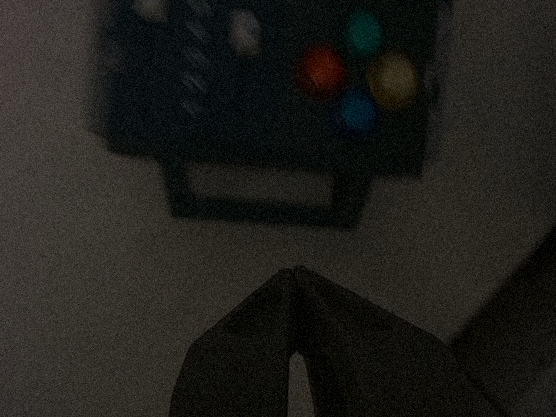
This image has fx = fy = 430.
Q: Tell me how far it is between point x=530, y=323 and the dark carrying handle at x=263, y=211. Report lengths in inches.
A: 14.1in.
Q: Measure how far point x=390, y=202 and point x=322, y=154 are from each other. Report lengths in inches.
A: 4.9in.
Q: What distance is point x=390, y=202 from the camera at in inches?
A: 14.4in.
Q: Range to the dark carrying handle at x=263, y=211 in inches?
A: 10.7in.
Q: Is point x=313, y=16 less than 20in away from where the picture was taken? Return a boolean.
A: True
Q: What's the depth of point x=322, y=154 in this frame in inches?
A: 10.5in.
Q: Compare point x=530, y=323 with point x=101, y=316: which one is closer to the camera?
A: Point x=101, y=316.
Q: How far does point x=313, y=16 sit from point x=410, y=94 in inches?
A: 3.0in.
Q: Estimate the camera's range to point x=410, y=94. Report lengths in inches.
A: 10.3in.
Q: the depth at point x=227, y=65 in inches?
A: 10.2in.
